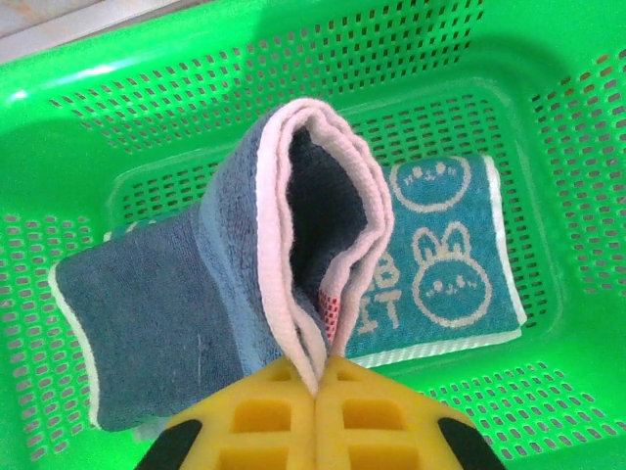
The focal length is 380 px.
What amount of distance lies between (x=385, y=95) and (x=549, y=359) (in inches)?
8.02

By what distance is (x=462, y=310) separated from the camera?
244 mm

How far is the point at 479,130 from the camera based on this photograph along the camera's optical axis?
264 millimetres

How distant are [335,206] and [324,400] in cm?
4.9

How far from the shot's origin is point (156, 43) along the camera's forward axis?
0.183m

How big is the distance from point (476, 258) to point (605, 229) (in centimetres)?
7.1

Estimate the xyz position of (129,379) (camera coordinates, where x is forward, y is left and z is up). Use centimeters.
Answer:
(22.0, 10.9, -8.6)

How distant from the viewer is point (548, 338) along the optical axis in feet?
0.834

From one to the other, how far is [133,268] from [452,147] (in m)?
0.221

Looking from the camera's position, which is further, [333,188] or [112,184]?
[112,184]

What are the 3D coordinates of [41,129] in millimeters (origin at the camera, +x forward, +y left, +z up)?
(206, 150, 56)

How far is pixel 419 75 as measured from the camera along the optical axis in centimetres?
25.2

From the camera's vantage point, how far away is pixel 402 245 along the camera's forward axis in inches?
9.77

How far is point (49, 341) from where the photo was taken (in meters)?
0.215

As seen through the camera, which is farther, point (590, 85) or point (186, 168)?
point (186, 168)

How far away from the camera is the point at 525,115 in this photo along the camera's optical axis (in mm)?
249
